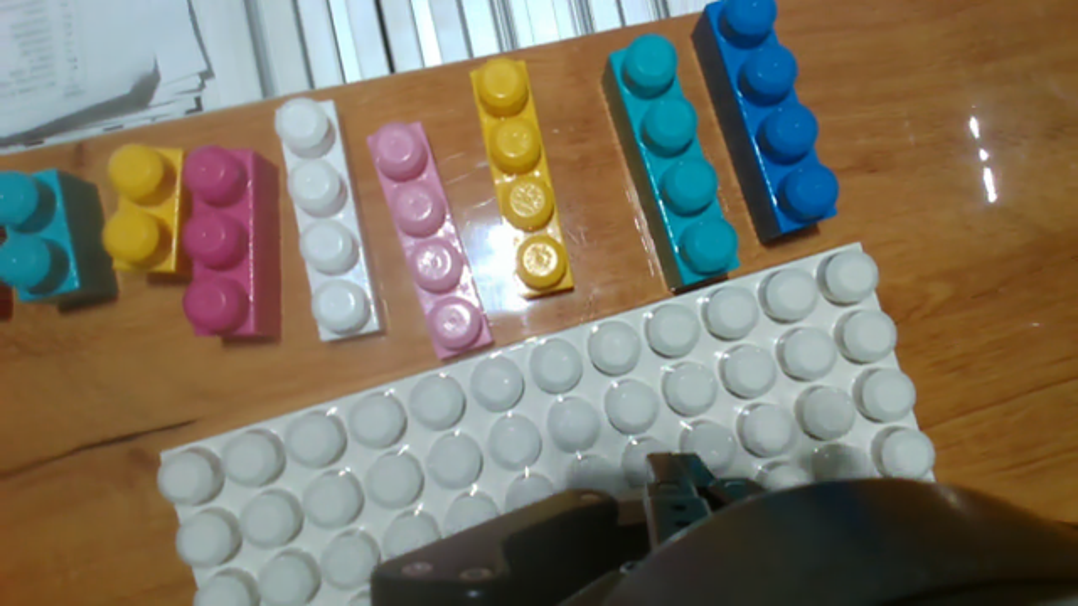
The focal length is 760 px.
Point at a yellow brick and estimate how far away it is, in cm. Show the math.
Pixel: (499, 83)
Edges: (495, 59), (547, 294)
Apparent span = √((547 - 495)² + (294 - 59)²) = 241 px
Real span ≈ 12.5 cm
Depth = focal length · real span / apparent span = 760 · 12.5 / 241 = 39.4 cm
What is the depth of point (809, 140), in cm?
38.1
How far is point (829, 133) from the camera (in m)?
0.436
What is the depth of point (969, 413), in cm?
42.9
